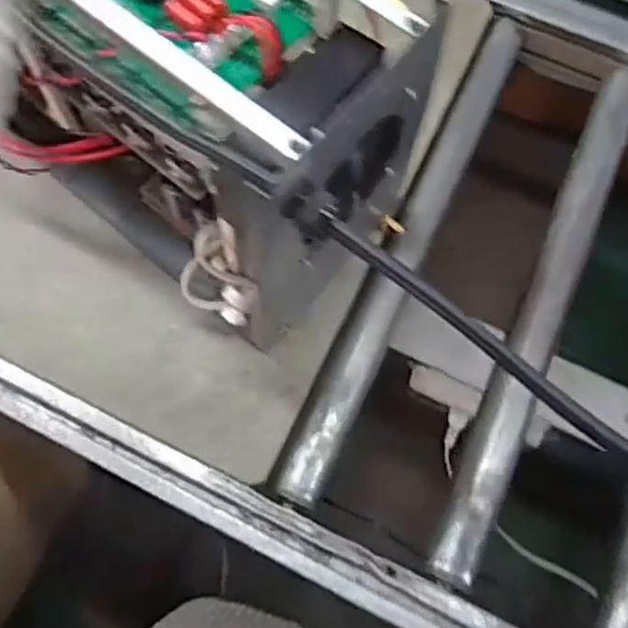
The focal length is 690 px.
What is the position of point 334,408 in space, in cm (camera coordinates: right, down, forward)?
(1.9, 8.5, 64.8)

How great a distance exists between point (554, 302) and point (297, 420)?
280 millimetres

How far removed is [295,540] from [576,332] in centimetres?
75.6

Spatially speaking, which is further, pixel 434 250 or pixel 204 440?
pixel 434 250

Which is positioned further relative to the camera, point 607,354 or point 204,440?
point 607,354

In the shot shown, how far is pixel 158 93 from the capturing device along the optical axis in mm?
434

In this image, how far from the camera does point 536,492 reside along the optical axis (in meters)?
1.083

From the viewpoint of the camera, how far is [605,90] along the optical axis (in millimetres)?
781

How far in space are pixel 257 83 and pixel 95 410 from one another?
13.49 inches

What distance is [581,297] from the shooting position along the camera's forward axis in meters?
1.186

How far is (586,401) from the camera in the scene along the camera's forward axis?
2.975ft

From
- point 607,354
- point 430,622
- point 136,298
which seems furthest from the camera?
point 607,354

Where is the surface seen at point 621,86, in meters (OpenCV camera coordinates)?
(0.349, -0.260, 0.771)

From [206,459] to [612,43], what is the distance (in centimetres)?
65.7

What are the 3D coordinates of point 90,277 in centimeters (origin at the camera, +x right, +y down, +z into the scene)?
(-21.3, -3.6, 65.5)

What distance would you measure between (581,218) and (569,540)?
55.6 centimetres

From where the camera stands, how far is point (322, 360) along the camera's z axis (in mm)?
647

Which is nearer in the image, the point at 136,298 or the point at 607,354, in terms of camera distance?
the point at 136,298

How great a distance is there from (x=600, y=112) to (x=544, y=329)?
0.895ft

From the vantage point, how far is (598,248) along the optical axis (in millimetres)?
1177

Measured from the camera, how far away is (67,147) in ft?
1.914

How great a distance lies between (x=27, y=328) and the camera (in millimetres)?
640

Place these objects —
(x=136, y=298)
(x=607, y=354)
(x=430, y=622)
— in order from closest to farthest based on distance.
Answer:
(x=430, y=622) → (x=136, y=298) → (x=607, y=354)
